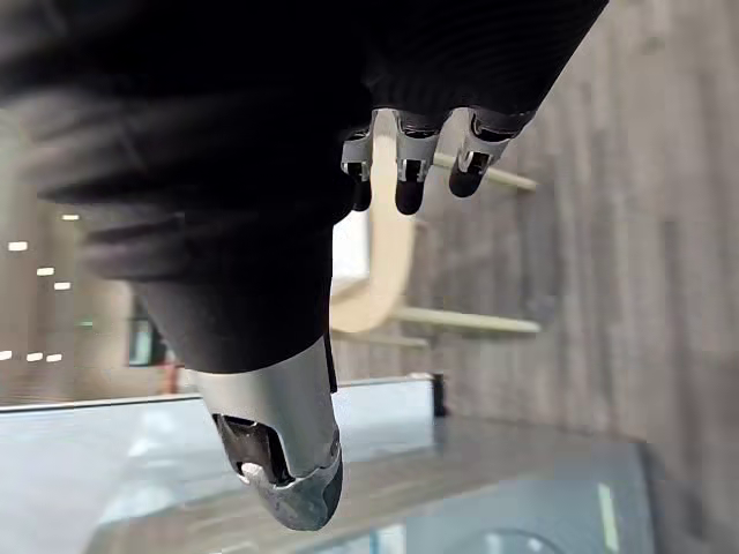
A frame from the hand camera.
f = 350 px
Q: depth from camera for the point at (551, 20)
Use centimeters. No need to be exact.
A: 7 cm
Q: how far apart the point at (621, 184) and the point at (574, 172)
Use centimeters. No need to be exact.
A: 12 cm
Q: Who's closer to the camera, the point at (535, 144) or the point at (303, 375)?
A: The point at (303, 375)
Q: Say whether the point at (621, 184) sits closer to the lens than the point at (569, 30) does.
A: No
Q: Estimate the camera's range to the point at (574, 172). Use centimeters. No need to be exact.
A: 79 cm
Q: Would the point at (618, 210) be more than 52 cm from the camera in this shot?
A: Yes
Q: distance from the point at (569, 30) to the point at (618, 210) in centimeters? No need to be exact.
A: 79 cm
